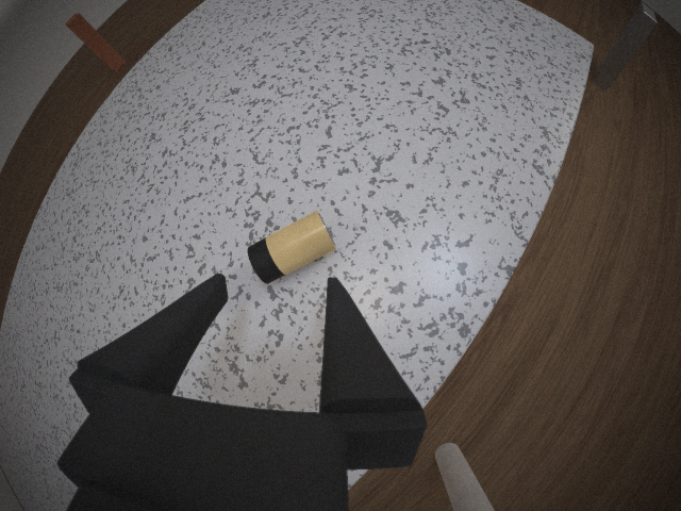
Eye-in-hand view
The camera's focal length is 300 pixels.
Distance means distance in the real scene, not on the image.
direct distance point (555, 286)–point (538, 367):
29.9 centimetres.
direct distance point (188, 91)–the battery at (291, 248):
28.1 centimetres.
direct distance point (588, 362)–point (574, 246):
45.6 centimetres.
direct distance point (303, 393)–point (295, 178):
18.3 centimetres.
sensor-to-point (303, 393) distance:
21.8 centimetres.
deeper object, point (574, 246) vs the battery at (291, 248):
Point (574, 246).
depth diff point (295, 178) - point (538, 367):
-57.8 centimetres.
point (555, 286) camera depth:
87.8 centimetres.
